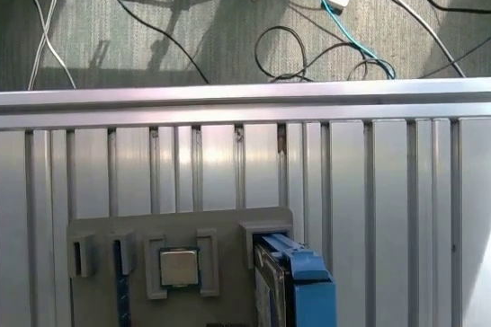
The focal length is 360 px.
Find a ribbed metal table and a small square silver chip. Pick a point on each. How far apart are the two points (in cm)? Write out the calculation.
Ribbed metal table: pixel (6, 208), depth ≈ 34.0 cm
Small square silver chip: pixel (177, 267), depth ≈ 31.5 cm
Offset across the image ≈ 17.3 cm
Depth offset = 34.0 - 31.5 = 2.5 cm
Total distance = sqrt(offset across the image^2 + depth offset^2) = sqrt(17.3^2 + 2.5^2) = 17.5 cm
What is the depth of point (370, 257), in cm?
33.4
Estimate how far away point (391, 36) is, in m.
1.152
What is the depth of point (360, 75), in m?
1.159
